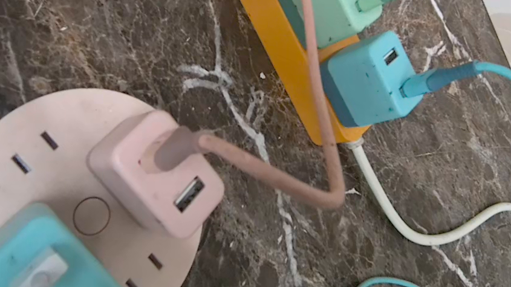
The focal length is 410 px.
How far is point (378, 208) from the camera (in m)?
0.298
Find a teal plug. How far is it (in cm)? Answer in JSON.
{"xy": [369, 70], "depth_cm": 21.0}
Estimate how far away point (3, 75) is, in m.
0.182
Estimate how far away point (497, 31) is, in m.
0.468
